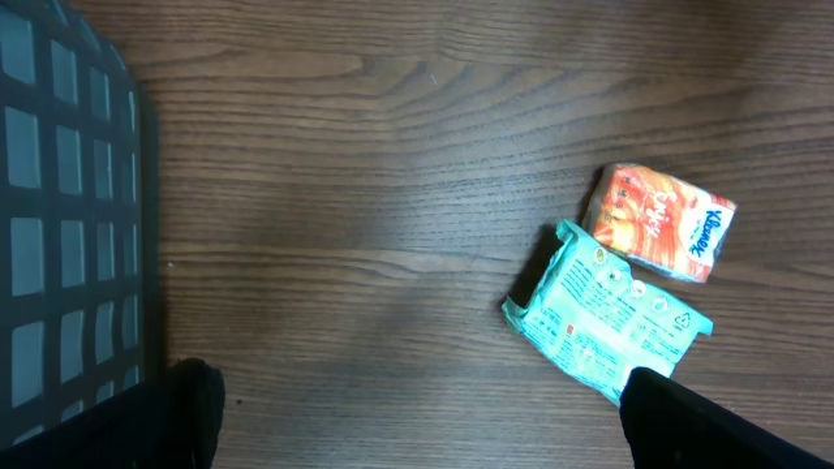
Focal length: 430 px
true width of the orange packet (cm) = 5.5
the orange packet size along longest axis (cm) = 8.0
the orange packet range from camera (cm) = 25.0
